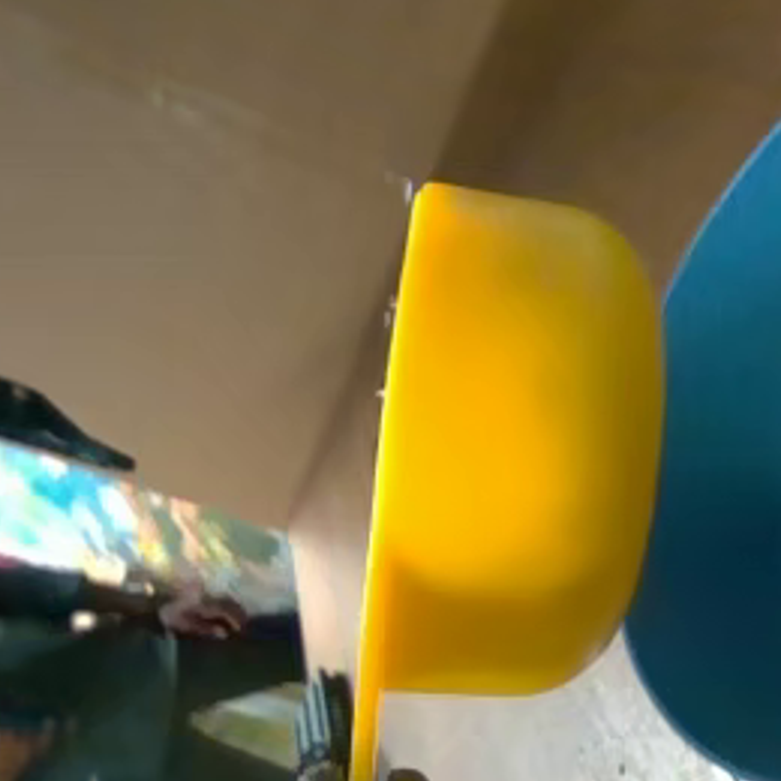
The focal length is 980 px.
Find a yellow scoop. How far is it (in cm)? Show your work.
Position in the image: (527, 373)
Edge pixels: (372, 510), (644, 539)
Span in pixels = sqrt((644 - 372)^2 + (539 - 510)^2) = 274 px
Physical span ≈ 3.1 cm
Depth = focal length * physical span / span in pixels = 980 * 3.1 / 274 = 11.1 cm
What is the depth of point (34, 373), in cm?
101.3
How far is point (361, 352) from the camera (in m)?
1.01
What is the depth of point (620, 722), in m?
0.41
